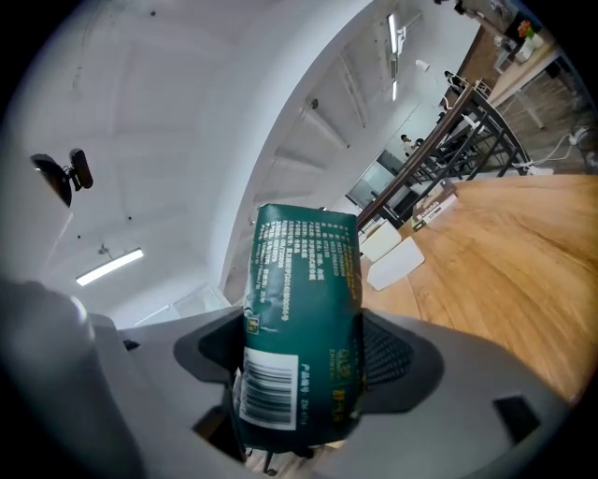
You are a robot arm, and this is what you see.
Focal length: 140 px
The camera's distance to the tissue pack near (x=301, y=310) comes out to 7.3 cm.
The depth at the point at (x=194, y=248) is 310.6 cm.
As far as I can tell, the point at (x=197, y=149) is 179.9 cm from the camera.
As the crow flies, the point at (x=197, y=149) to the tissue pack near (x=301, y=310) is 287.4 cm.
